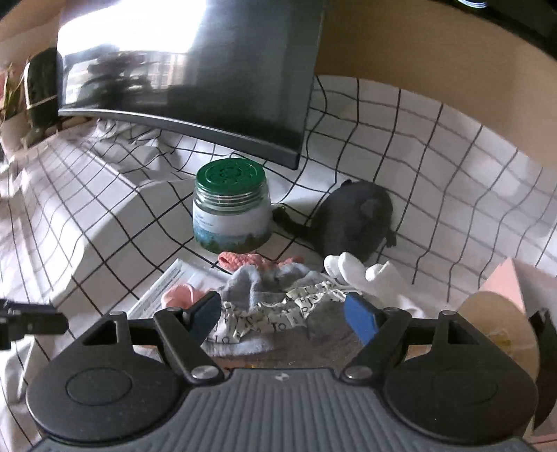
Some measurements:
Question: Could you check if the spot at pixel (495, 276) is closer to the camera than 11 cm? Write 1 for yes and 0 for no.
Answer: 0

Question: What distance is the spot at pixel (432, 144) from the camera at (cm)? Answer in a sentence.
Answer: The distance between the lens and the spot at pixel (432, 144) is 25.7 cm.

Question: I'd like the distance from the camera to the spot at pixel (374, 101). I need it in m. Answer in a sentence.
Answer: Along the camera's viewing axis, the spot at pixel (374, 101) is 0.258 m out.

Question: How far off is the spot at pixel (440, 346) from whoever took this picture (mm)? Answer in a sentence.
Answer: From the lens, the spot at pixel (440, 346) is about 58 mm away.

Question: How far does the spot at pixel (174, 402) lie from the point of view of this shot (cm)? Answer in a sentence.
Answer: From where the picture was taken, the spot at pixel (174, 402) is about 4.2 cm away.

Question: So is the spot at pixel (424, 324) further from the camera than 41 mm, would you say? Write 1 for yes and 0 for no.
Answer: 1

